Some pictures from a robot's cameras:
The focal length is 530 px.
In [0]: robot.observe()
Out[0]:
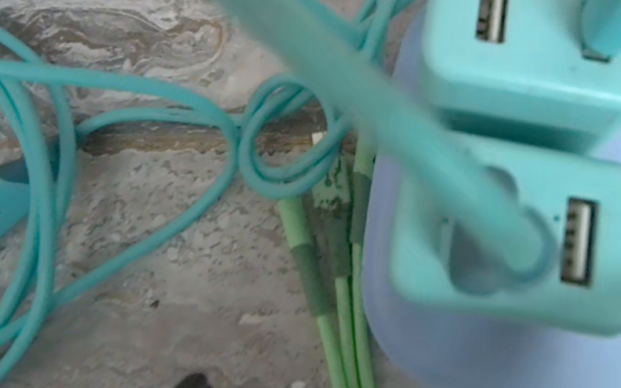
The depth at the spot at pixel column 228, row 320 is 17 cm.
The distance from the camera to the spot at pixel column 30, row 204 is 16 cm.
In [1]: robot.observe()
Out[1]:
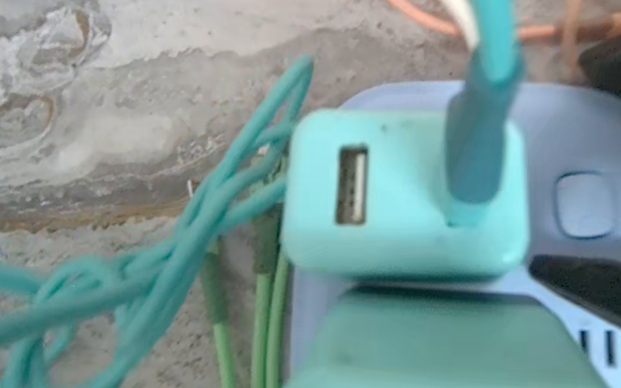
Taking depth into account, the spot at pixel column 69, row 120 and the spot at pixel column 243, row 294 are 7 cm apart.
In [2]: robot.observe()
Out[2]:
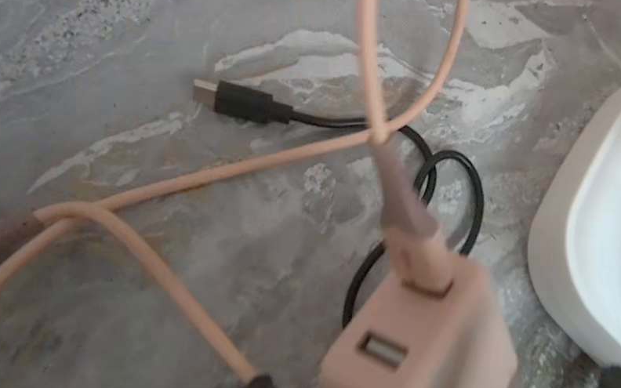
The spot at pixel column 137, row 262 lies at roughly 17 cm from the camera.
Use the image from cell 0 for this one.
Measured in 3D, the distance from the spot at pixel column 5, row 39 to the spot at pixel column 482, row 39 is 15 cm.
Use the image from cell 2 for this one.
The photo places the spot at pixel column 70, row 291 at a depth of 17 cm.
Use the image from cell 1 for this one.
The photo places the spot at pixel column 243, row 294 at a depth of 17 cm.
